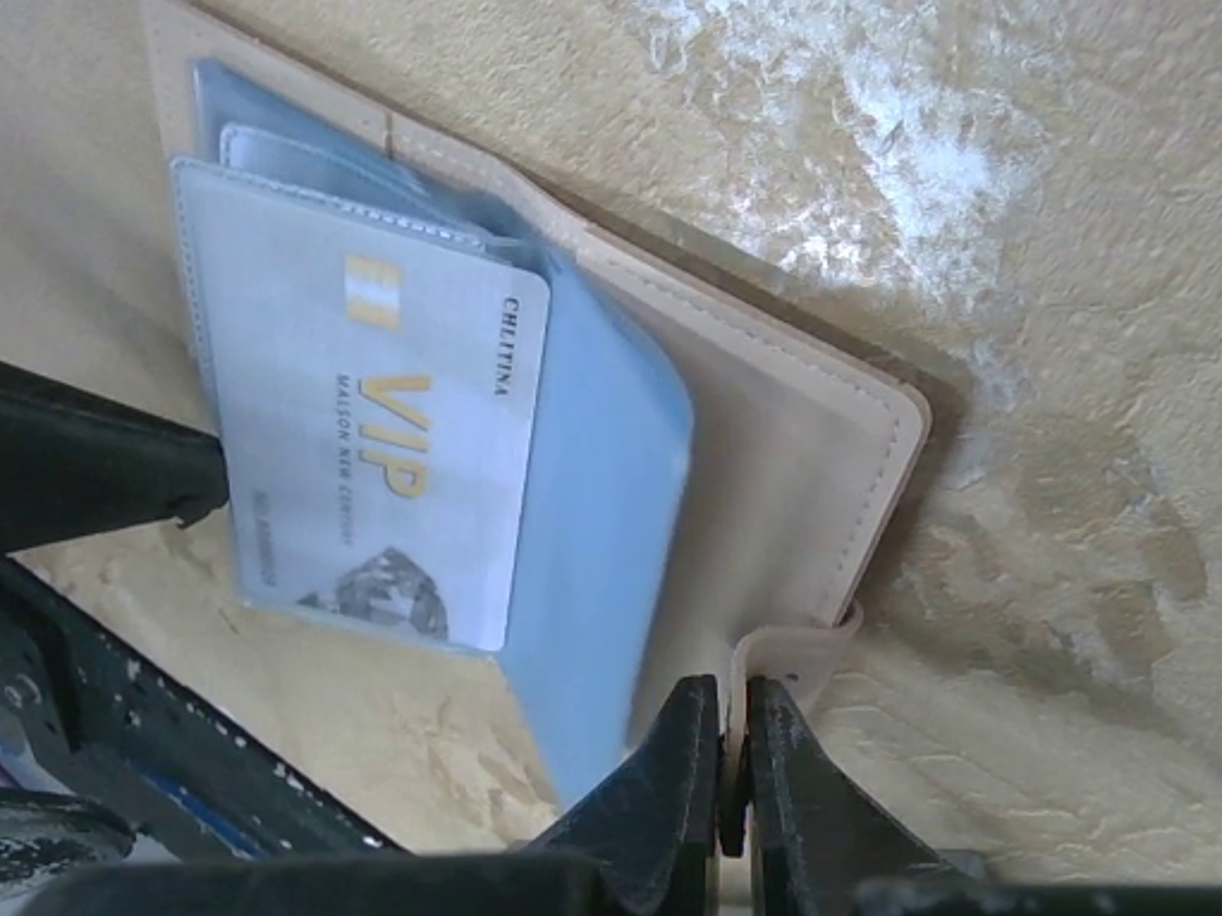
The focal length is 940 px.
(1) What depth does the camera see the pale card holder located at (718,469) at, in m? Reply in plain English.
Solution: Measured from the camera, the pale card holder located at (718,469) is 0.147 meters away.
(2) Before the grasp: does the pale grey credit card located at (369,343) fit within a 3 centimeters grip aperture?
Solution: no
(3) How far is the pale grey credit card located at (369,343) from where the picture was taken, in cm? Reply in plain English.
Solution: The pale grey credit card located at (369,343) appears at a camera distance of 15.0 centimeters.
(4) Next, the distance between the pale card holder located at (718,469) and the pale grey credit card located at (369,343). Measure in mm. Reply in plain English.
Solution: As the crow flies, the pale card holder located at (718,469) to the pale grey credit card located at (369,343) is 60 millimeters.
